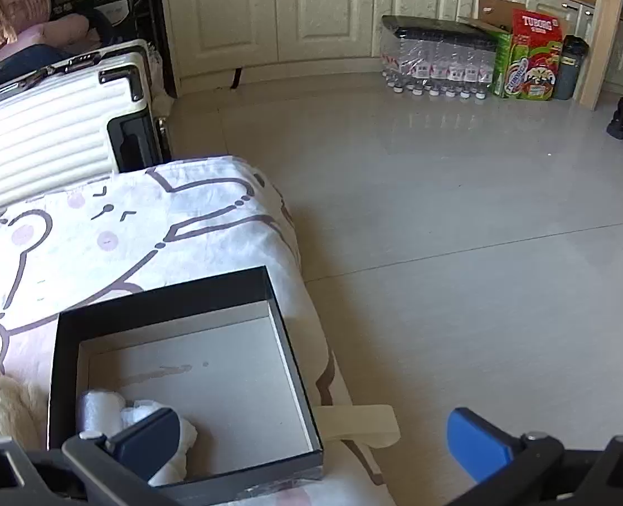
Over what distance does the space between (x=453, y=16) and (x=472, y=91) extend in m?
0.357

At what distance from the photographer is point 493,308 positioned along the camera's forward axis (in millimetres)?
639

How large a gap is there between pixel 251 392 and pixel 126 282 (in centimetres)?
21.0

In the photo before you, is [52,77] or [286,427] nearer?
[286,427]

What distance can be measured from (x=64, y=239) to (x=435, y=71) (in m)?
1.218

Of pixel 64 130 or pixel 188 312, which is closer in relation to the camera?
pixel 188 312

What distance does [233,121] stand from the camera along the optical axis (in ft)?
3.861

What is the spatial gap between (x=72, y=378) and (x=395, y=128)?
104.0 centimetres

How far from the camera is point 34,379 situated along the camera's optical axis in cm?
34.5

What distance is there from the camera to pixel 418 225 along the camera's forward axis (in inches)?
31.37

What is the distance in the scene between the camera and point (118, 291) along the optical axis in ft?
1.425

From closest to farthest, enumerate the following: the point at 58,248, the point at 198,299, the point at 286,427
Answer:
the point at 286,427
the point at 198,299
the point at 58,248

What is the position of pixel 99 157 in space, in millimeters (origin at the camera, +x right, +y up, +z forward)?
(-338, 163, 594)

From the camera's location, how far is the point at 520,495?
5.8 centimetres

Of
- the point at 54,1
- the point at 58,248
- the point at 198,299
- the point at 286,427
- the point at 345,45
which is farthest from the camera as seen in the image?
the point at 345,45

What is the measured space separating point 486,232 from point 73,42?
1.094 m

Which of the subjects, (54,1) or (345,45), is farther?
(345,45)

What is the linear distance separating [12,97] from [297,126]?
77.4 centimetres

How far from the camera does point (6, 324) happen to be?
1.308 ft

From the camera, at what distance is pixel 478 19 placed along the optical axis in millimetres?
1357

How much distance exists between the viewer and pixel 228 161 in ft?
2.070

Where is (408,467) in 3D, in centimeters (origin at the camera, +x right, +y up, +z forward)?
(12.1, -26.2, 45.2)

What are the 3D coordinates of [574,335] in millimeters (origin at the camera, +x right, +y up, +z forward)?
(449, -126, 592)
